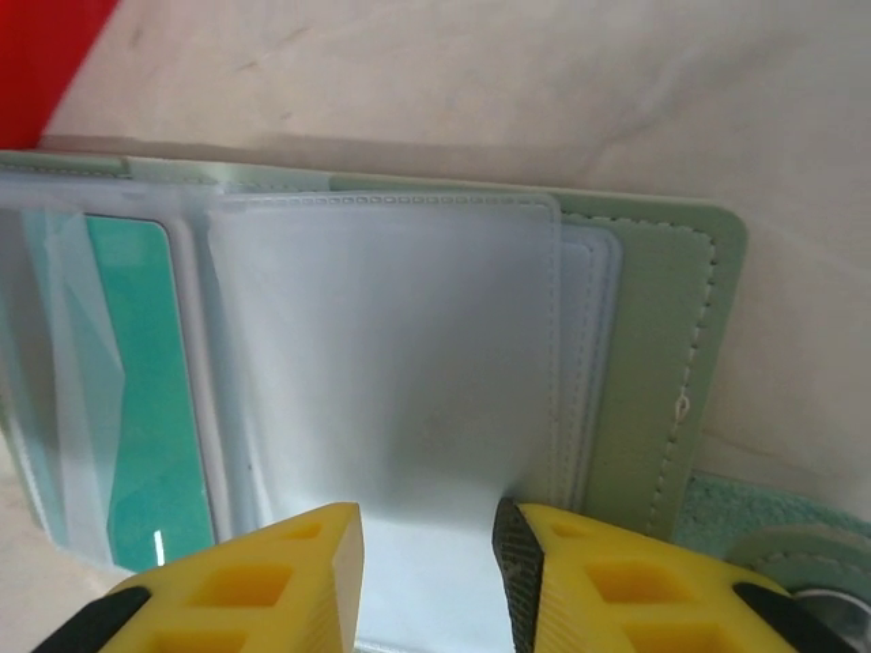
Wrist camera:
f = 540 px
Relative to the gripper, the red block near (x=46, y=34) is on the left.
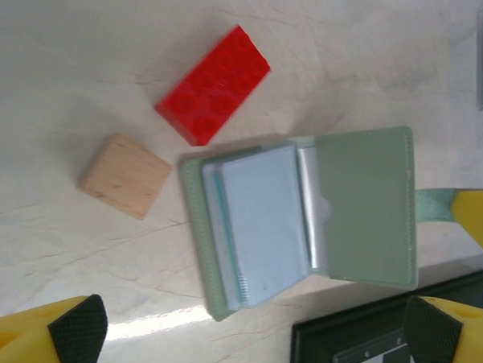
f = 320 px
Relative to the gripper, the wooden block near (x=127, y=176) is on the left.
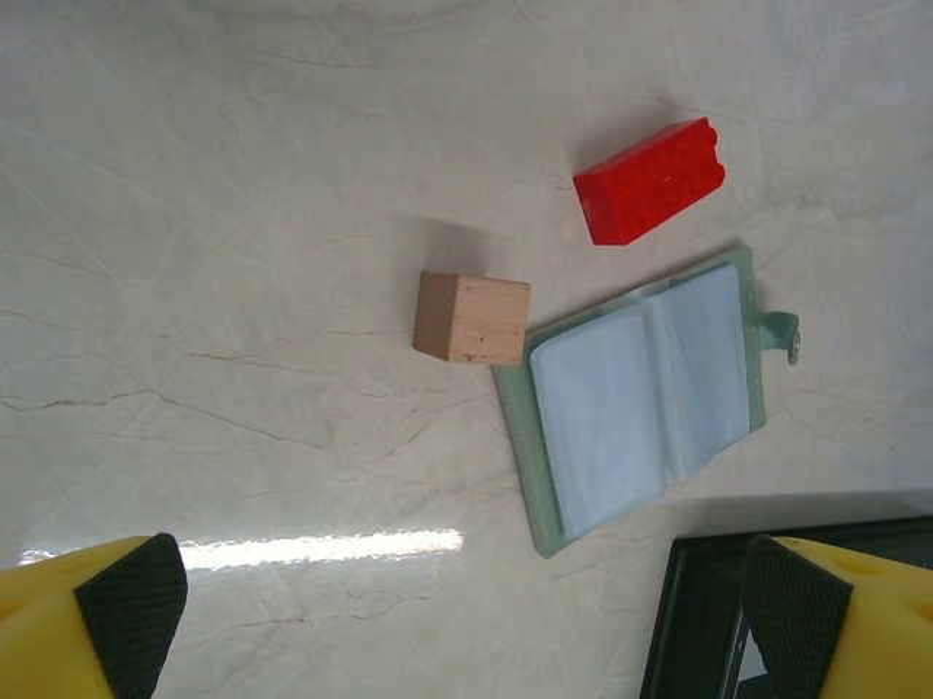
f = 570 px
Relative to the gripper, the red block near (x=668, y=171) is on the right.
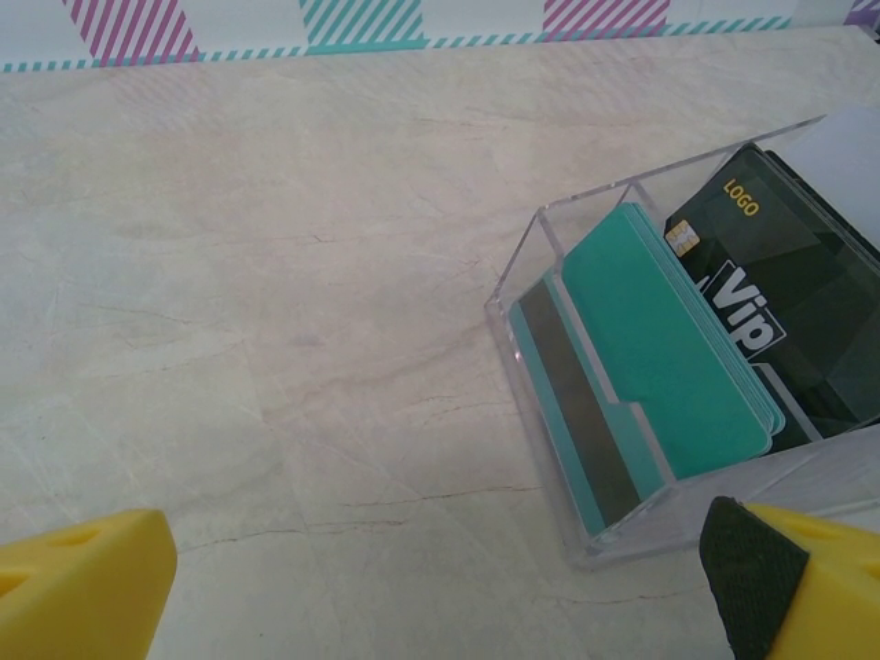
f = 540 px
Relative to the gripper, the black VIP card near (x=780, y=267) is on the right.
